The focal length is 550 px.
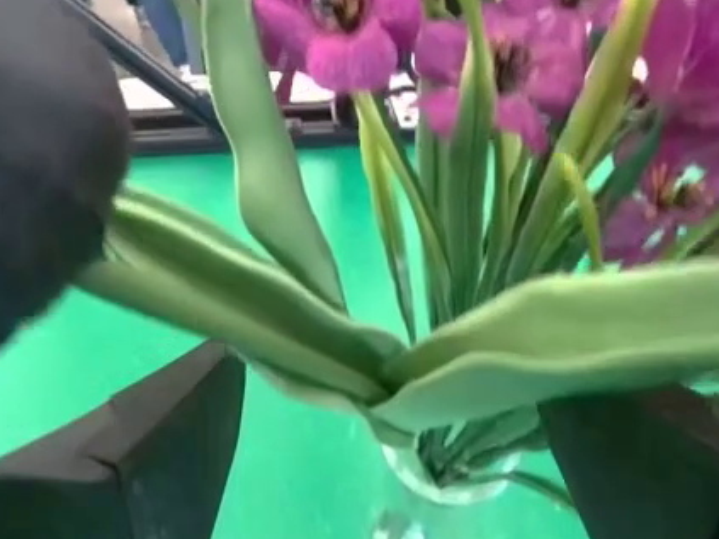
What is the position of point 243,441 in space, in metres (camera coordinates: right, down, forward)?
(-0.070, 0.104, 0.330)

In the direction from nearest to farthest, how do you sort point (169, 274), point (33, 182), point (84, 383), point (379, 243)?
point (33, 182)
point (169, 274)
point (84, 383)
point (379, 243)

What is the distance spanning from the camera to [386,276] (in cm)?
43.1

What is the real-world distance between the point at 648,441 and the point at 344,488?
0.861 feet

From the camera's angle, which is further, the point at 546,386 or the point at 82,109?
the point at 546,386

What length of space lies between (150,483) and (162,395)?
14 millimetres

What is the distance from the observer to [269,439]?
1.088 ft

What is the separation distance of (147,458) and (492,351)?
0.157ft

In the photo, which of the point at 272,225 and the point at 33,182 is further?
the point at 272,225

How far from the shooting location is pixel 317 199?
0.501m

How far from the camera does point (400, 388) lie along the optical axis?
97 millimetres

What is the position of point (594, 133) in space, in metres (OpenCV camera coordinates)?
(0.042, -0.024, 0.099)

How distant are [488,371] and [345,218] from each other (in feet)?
1.339

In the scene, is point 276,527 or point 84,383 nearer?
point 276,527

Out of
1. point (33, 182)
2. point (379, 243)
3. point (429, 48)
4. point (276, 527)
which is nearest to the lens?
point (33, 182)

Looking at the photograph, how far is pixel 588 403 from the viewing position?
0.086m

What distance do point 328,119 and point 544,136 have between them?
0.503 meters

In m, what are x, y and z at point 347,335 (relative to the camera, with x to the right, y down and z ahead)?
(-0.002, 0.011, 0.095)

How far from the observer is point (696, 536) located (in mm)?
67

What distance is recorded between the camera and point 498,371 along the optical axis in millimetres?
78

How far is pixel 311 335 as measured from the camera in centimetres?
9.0

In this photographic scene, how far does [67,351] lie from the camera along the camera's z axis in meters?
0.374

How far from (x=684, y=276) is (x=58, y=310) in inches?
16.74
